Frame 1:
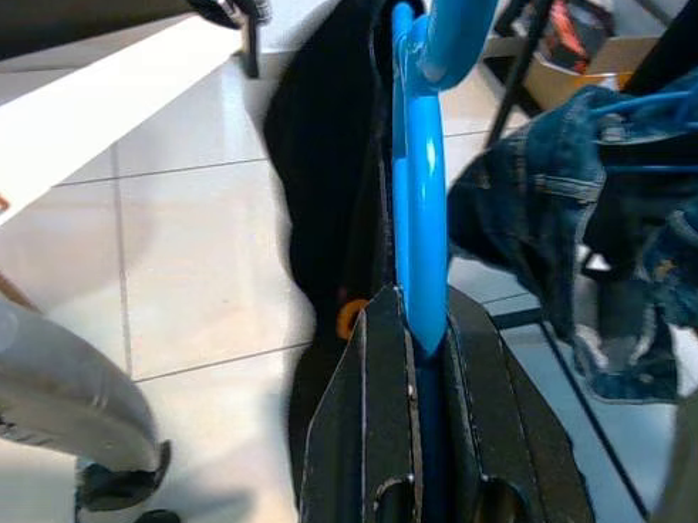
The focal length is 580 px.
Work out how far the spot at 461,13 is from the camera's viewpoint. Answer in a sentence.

From where the picture was taken, the spot at 461,13 is about 69 millimetres away.

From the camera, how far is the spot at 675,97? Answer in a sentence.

Measured from the camera, the spot at 675,97 is 384 millimetres away.

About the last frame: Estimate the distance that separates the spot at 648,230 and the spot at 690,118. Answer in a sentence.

Between the spot at 648,230 and the spot at 690,118, the distance is 99 millimetres.

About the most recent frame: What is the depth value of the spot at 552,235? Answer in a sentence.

The spot at 552,235 lies at roughly 443 millimetres from the camera.

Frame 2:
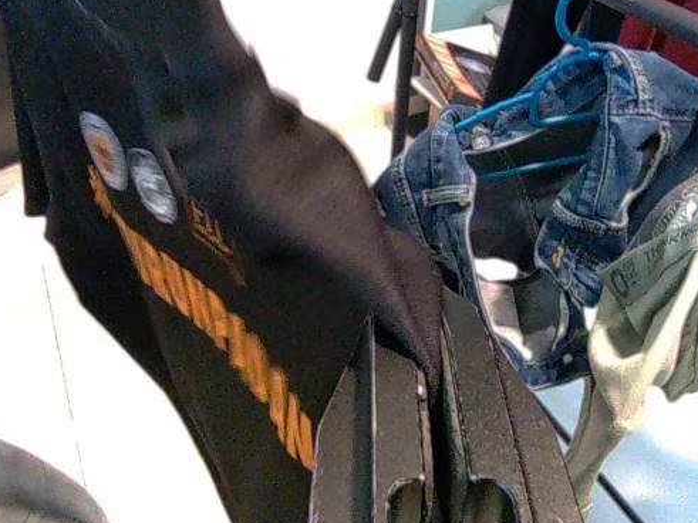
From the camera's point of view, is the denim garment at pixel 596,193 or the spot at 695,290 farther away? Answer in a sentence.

Out of the spot at 695,290 and the denim garment at pixel 596,193, the one further from the camera is the denim garment at pixel 596,193.

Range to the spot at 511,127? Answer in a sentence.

Along the camera's viewing axis, the spot at 511,127 is 435 millimetres out.

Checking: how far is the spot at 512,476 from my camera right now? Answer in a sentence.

The spot at 512,476 is at a depth of 67 millimetres.

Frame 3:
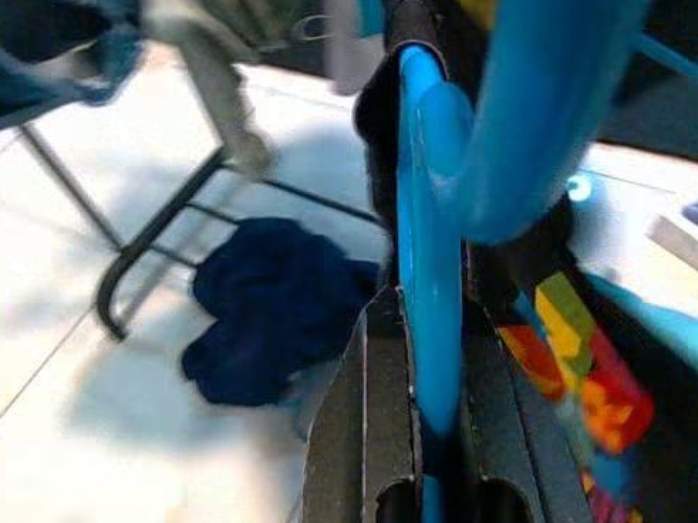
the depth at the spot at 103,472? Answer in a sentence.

Measured from the camera, the spot at 103,472 is 864 millimetres away.

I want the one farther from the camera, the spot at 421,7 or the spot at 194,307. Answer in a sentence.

Of the spot at 421,7 and the spot at 194,307, the more distant from the viewpoint is the spot at 194,307.

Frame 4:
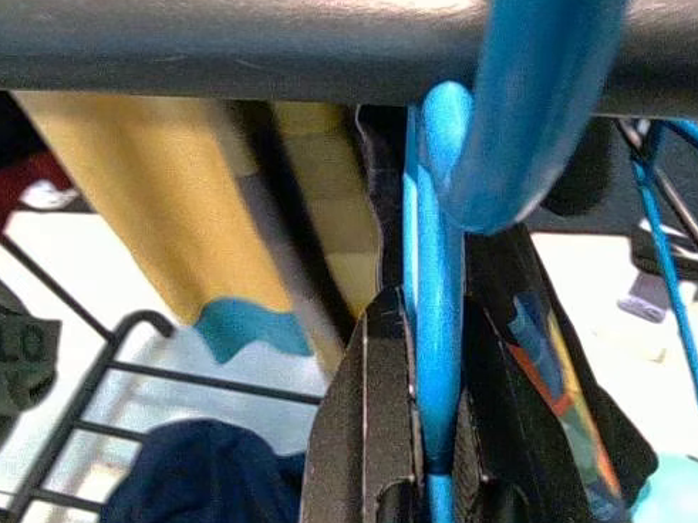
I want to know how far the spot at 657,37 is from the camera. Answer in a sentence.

The estimated depth of the spot at 657,37 from the camera is 83 millimetres.

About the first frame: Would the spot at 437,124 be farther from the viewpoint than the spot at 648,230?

Nope.

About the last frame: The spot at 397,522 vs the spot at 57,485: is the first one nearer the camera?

Yep.

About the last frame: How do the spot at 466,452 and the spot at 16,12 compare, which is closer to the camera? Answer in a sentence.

From the camera's viewpoint, the closer of the spot at 466,452 and the spot at 16,12 is the spot at 466,452.

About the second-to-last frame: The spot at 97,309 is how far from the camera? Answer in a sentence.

The range from the camera to the spot at 97,309 is 967 millimetres.

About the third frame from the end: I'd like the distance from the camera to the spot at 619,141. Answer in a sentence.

In camera coordinates, the spot at 619,141 has a depth of 369 millimetres.

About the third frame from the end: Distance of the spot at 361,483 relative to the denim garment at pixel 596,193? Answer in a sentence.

Measured point to point, the denim garment at pixel 596,193 and the spot at 361,483 are 373 millimetres apart.

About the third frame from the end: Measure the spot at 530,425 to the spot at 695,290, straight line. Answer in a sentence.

The distance from the spot at 530,425 to the spot at 695,290 is 292 millimetres.

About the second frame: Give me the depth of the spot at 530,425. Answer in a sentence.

The photo places the spot at 530,425 at a depth of 72 millimetres.

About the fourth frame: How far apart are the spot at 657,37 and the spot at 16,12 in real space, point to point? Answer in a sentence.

In the real scene, the spot at 657,37 and the spot at 16,12 are separated by 115 millimetres, point to point.

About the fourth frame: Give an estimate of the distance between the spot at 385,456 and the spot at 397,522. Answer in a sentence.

A straight line from the spot at 385,456 to the spot at 397,522 would be 7 millimetres long.

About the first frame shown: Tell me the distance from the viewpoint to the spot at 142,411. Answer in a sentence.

The distance from the camera to the spot at 142,411 comes out to 652 millimetres.

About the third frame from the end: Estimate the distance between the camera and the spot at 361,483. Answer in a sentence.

Seen from the camera, the spot at 361,483 lies at a depth of 67 millimetres.

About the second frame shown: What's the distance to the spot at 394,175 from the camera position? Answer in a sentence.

The depth of the spot at 394,175 is 446 millimetres.

